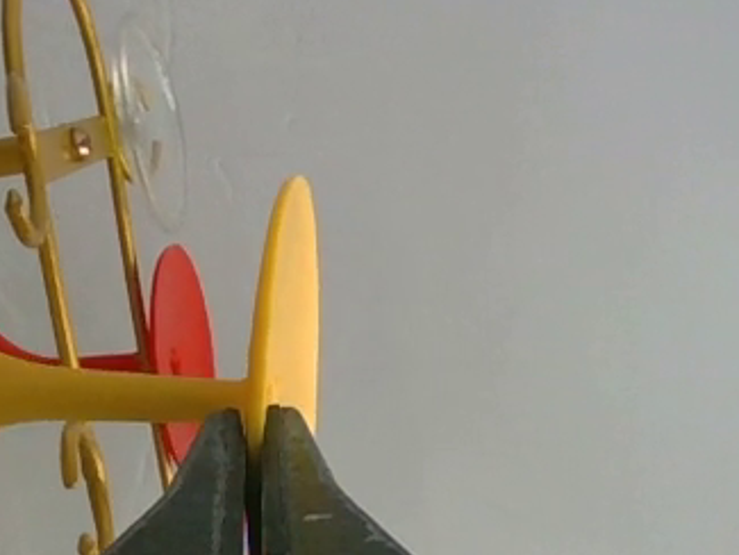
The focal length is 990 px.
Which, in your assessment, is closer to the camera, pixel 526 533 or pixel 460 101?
pixel 460 101

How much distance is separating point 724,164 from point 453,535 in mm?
293

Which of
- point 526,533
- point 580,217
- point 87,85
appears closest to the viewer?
point 87,85

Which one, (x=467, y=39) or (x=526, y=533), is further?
(x=526, y=533)

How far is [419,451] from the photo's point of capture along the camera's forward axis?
2.131 feet

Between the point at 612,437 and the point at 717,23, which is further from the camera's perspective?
the point at 612,437

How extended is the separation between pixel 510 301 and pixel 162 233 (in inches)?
8.74

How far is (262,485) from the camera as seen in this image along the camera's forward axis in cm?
11.3

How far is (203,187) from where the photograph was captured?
0.596m

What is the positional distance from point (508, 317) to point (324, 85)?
0.609 feet

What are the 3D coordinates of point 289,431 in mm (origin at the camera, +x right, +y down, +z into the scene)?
(-11, 20, 130)

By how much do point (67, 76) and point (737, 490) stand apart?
50.8cm

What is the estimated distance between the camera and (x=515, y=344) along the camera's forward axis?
637mm

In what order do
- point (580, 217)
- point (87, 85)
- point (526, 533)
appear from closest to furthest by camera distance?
point (87, 85) < point (580, 217) < point (526, 533)

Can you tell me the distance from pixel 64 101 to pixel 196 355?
0.293m

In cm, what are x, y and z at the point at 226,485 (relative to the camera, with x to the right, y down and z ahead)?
(-1.6, 2.3, 10.8)

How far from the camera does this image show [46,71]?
1.874ft

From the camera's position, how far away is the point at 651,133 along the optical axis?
2.008ft

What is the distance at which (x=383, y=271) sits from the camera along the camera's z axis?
619 mm

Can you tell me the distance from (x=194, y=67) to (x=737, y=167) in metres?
0.334

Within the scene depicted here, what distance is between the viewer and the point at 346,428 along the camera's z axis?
0.642m

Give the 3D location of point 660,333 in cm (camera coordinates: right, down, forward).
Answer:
(18.3, 3.6, 64.3)

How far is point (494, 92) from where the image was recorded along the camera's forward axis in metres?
0.598
